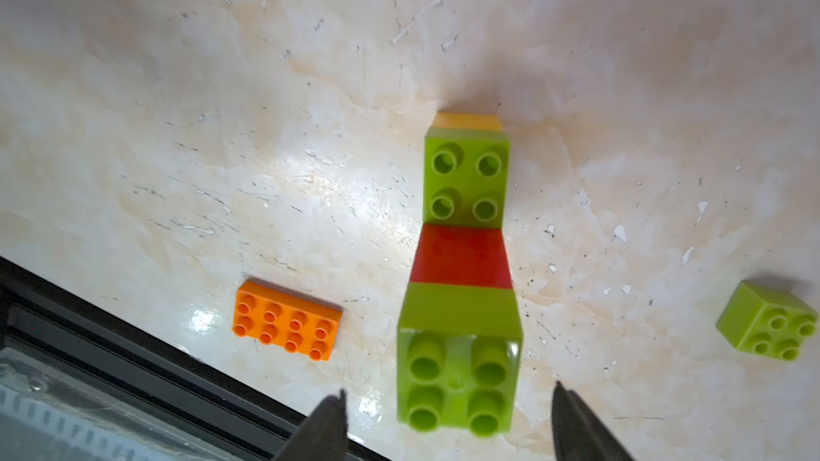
Question: sideways move needed to align with the small lime green square brick at pixel column 767, row 321?
Answer: Right by 17.0 cm.

Question: What is the depth gap between the gripper fingertips and the small lime green square brick at pixel column 767, row 321, along the approach direction only?
Answer: 8.5 cm.

Question: I need the distance from the fingertips to the top lime green square brick at pixel column 459, row 378.
Answer: 1.2 cm.

